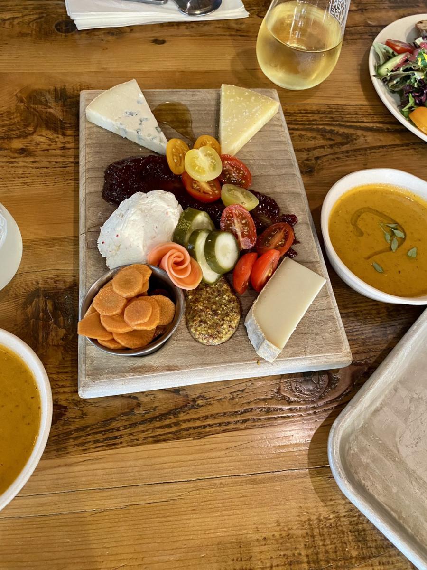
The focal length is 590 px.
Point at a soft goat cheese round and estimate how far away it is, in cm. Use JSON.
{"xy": [138, 227], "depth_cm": 38.2}
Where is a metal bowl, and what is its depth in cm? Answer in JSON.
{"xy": [154, 284], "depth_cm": 38.8}
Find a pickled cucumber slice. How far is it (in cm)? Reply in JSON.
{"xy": [191, 225], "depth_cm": 39.5}
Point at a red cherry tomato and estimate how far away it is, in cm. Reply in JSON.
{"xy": [239, 225], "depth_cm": 40.2}
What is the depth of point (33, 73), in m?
0.507
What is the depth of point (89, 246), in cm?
41.1
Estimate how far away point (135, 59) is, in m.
0.527
